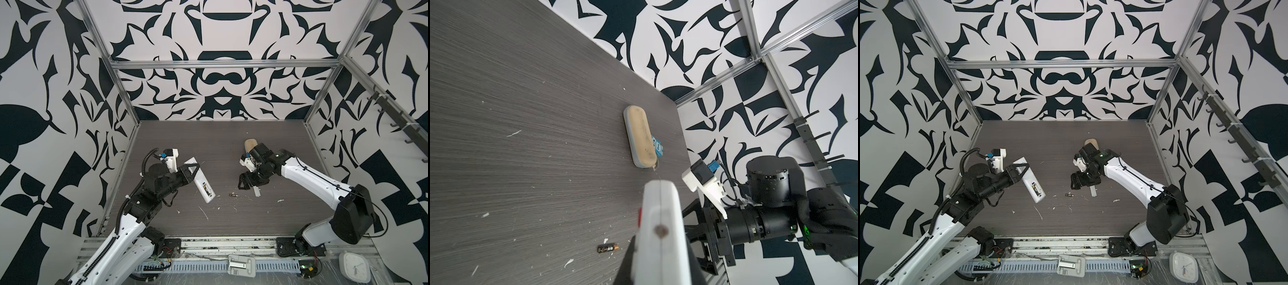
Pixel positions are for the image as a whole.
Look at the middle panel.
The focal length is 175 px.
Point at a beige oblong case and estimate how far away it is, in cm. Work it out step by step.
Position in the image: (641, 140)
Endpoints: (631, 105), (647, 167)
Span in the image = √((647 - 631)² + (167 - 105)²) = 64 px
Physical span ≈ 17.6 cm
Distance = focal length × physical span / span in the image = 175 × 17.6 / 64 = 48.1 cm
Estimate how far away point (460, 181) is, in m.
0.22
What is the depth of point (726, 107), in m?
0.84
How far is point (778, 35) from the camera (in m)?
0.71
